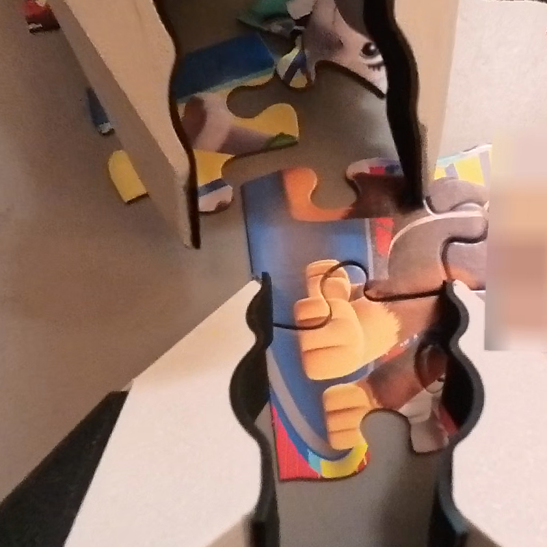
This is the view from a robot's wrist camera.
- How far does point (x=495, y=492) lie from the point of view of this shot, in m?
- 0.067 m
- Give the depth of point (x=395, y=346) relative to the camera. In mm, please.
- 149 mm
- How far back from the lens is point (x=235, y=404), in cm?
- 9.3 cm
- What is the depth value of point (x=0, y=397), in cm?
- 16.4 cm
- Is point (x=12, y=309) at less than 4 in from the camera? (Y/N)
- N
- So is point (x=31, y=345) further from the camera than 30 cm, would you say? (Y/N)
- N
